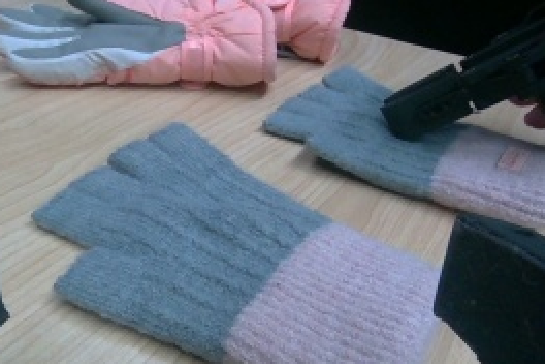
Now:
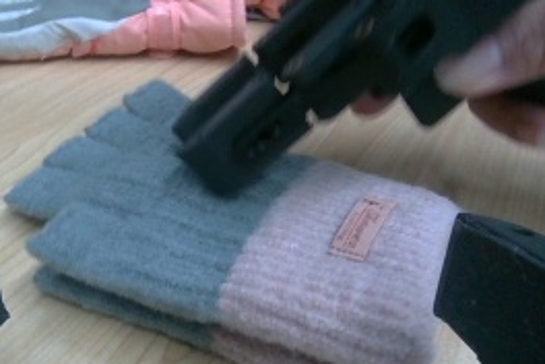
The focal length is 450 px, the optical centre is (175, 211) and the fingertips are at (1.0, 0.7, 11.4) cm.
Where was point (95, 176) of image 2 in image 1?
[118, 206]
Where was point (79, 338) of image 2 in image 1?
[103, 353]
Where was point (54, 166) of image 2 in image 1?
[79, 191]
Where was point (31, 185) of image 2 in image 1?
[57, 206]
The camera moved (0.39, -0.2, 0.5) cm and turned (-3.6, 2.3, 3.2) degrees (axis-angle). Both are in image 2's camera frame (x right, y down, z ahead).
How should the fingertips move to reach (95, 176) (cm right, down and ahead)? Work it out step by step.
In image 1: (118, 206)
Lens distortion: small
Without the rotation = (118, 206) rotated by (3.6, -2.3, -3.2) degrees = (98, 181)
Parallax in y = 181 - 176 = 5 px, too small to triangulate
Depth by eye ~ 17.6 cm
Right of the camera = (x - centre x) * depth / focal length = (95 - 175) * 17.6 / 450 = -3.1 cm
Down from the camera = (y - centre y) * depth / focal length = (176 - 211) * 17.6 / 450 = -1.4 cm
Offset = (right, down, depth) - fingertips = (-3.1, -1.4, 17.6) - (1.0, 0.7, 11.4) = (-4.1, -2.1, 6.2) cm
Between the fingers? no
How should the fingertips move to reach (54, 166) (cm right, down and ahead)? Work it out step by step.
In image 1: (79, 191)
Lens distortion: small
Without the rotation = (79, 191) rotated by (3.6, -2.3, -3.2) degrees = (58, 168)
Parallax in x = 58 - 54 = 4 px, too small to triangulate
Depth by eye ~ 18.7 cm
Right of the camera = (x - centre x) * depth / focal length = (54 - 175) * 18.7 / 450 = -5.0 cm
Down from the camera = (y - centre y) * depth / focal length = (166 - 211) * 18.7 / 450 = -1.9 cm
Offset = (right, down, depth) - fingertips = (-5.0, -1.9, 18.7) - (1.0, 0.7, 11.4) = (-6.0, -2.6, 7.3) cm
Between the fingers? no
